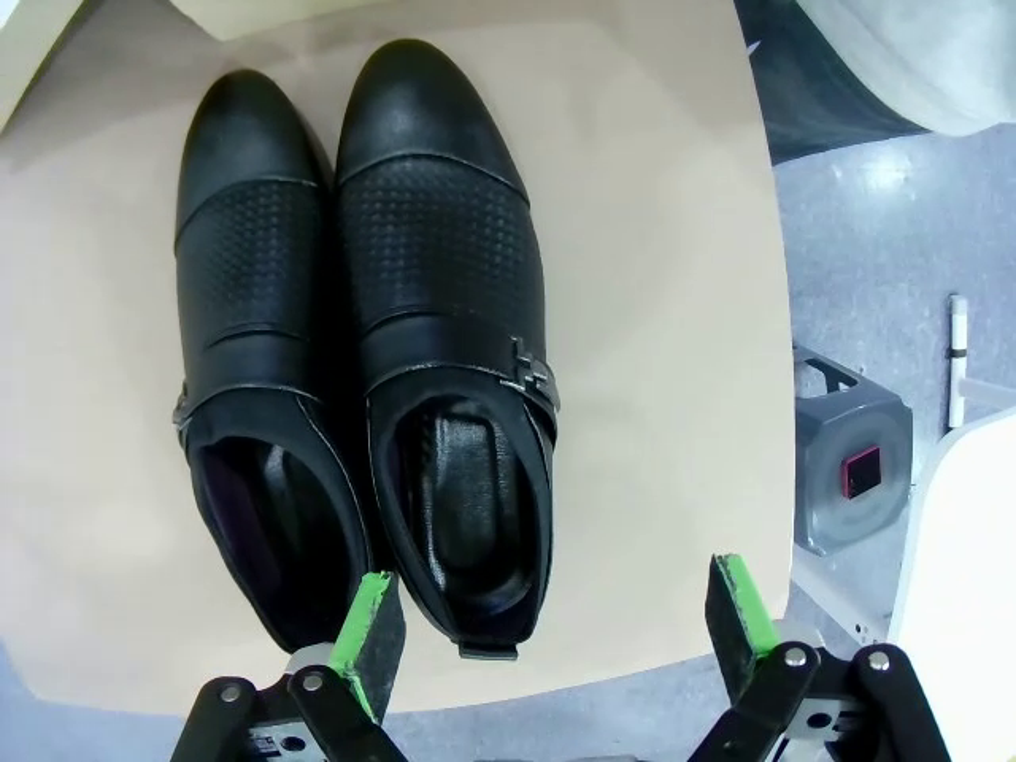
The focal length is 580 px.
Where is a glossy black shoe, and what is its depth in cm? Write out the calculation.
Pixel: (435, 226)
Edges: (360, 361), (543, 337)
Span in pixels = √((543 − 360)² + (361 − 337)²) = 185 px
True span ≈ 7.5 cm
Depth = focal length × true span ÷ span in pixels = 580 × 7.5 ÷ 185 = 23.5 cm
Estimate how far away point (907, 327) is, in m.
1.17
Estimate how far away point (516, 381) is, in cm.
21.5
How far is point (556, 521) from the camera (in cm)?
29.1
